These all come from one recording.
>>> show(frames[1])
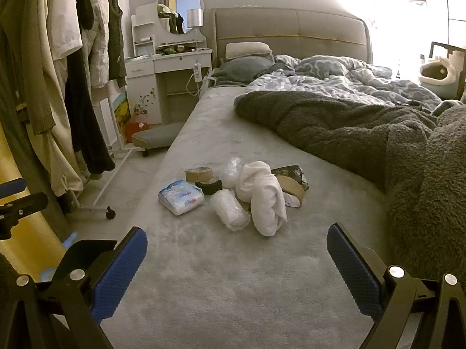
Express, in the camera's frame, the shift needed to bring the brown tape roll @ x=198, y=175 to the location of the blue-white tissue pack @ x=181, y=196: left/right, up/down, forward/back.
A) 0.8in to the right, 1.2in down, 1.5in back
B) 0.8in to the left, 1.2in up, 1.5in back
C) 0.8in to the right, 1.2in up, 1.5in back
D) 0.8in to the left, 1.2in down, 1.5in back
D
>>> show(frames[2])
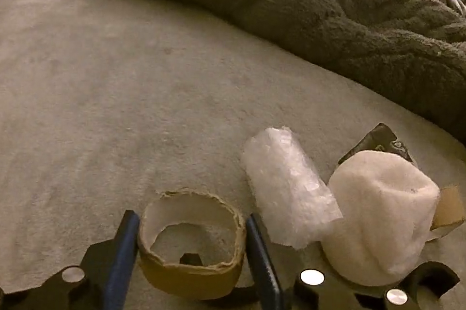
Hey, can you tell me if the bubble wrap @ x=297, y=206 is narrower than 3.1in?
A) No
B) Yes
B
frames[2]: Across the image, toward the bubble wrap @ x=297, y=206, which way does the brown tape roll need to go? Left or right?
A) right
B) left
A
